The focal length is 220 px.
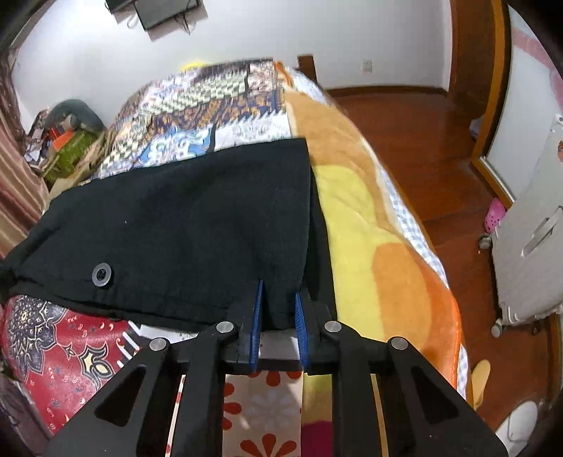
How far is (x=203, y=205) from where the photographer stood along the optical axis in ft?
0.508

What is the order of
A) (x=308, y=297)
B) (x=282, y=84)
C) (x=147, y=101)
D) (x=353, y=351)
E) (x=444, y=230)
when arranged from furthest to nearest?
1. (x=444, y=230)
2. (x=147, y=101)
3. (x=282, y=84)
4. (x=308, y=297)
5. (x=353, y=351)

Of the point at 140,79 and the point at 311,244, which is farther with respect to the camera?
the point at 140,79

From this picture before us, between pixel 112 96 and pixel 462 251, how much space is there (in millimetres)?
2360

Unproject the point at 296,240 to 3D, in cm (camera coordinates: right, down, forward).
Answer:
(1.3, 0.4, 13.3)

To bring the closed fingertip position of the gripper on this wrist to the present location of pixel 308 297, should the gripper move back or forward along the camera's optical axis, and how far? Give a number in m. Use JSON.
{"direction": "back", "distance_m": 0.030}

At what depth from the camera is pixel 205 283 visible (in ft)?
0.392

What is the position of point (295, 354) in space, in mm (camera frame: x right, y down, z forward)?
(11, 70, 111)

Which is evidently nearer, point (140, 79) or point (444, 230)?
point (444, 230)

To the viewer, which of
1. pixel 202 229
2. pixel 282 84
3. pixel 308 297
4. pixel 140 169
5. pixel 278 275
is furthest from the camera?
pixel 282 84

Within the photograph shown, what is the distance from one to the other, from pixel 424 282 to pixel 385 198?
116 millimetres

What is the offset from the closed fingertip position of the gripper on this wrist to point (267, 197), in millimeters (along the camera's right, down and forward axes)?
(-7, -63, 28)

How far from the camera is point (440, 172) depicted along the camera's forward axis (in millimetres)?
835

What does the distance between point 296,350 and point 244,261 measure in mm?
61

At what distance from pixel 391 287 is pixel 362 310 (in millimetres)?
27

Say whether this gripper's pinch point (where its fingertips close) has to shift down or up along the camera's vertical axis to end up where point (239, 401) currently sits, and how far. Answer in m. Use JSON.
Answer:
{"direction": "down", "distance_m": 0.058}

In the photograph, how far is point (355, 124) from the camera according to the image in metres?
1.166

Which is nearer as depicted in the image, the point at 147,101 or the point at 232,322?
the point at 232,322

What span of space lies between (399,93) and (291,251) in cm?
202.2

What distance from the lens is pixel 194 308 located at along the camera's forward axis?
0.367 ft

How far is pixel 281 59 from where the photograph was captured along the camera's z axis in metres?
1.171

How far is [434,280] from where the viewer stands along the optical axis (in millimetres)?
132

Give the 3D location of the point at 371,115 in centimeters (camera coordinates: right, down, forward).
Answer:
(64.8, -80.0, 120.1)

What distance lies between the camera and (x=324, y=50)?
112.0 cm

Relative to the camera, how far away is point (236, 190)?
164 mm

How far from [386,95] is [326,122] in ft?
5.546

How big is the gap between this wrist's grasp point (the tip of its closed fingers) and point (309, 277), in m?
0.022
